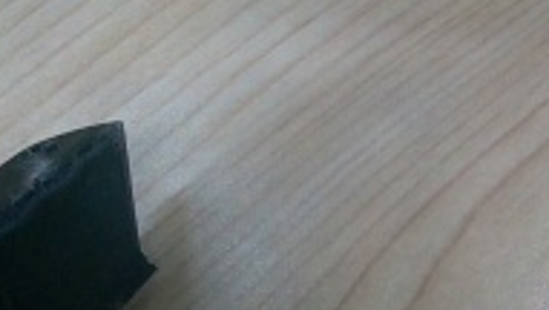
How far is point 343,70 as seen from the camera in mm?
111

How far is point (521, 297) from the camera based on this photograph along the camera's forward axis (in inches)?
3.59

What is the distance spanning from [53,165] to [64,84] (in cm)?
4.4

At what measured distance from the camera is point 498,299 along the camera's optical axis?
0.092 meters

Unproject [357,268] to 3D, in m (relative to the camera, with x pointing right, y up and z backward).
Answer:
(0.013, -0.018, -0.097)

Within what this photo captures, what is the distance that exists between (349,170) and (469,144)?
0.82 inches

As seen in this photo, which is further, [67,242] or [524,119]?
[524,119]

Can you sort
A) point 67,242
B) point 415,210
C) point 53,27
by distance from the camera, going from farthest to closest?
point 53,27
point 415,210
point 67,242

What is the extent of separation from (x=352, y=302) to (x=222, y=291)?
20 mm

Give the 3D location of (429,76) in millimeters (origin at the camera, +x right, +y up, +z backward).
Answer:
(28, 14, -108)

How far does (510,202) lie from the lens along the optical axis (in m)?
0.097

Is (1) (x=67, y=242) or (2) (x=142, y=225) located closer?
(1) (x=67, y=242)

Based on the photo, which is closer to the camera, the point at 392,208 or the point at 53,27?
the point at 392,208

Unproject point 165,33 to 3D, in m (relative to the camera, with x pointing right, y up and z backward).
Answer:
(-0.019, 0.023, -0.119)

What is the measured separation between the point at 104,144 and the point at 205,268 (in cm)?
2.8

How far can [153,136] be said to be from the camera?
4.36 inches

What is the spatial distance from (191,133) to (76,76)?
24mm

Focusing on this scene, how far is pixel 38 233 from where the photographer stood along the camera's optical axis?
2.80 inches

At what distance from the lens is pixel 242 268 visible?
100 millimetres

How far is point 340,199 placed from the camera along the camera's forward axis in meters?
0.102

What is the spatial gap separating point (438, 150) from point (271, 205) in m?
0.029

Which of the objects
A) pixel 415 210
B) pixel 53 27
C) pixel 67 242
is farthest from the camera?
pixel 53 27

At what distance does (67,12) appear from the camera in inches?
4.84
